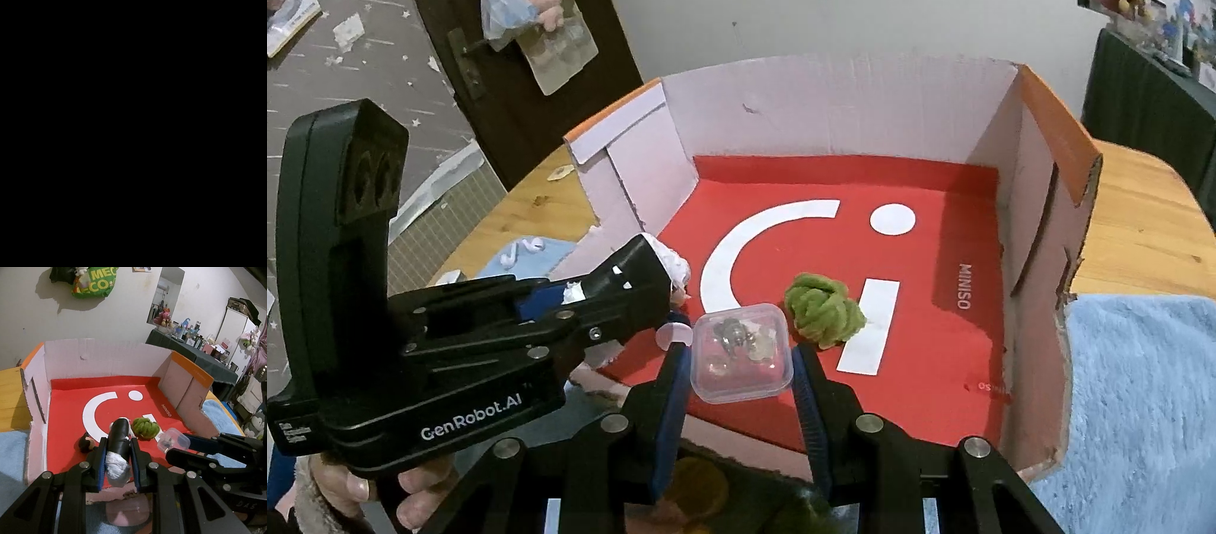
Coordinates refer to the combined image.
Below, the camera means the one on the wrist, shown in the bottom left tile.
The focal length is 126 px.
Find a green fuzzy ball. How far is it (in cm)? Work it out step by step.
Location: (145, 428)
Endpoints: (132, 423), (158, 433)
Size in pixels = sqrt((158 - 132)^2 + (433 - 423)^2) = 28 px
True size: about 4.3 cm
Distance = focal length * true size / size in pixels = 126 * 4.3 / 28 = 19.3 cm
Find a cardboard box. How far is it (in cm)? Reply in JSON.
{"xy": [109, 357], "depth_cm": 23.5}
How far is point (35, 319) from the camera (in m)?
0.73
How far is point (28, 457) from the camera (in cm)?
9.6
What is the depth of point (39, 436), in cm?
14.7
